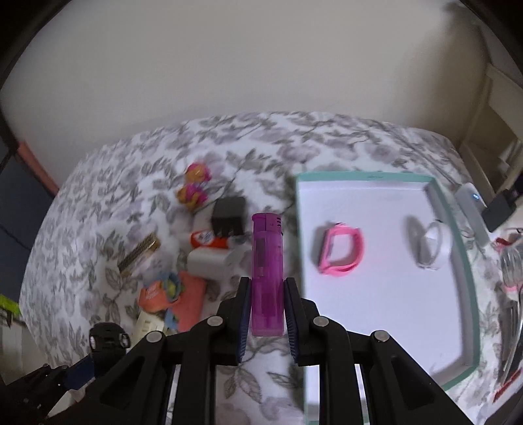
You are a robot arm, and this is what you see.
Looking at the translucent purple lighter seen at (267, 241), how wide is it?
19mm

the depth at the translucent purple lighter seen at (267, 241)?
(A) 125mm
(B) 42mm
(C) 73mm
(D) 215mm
A

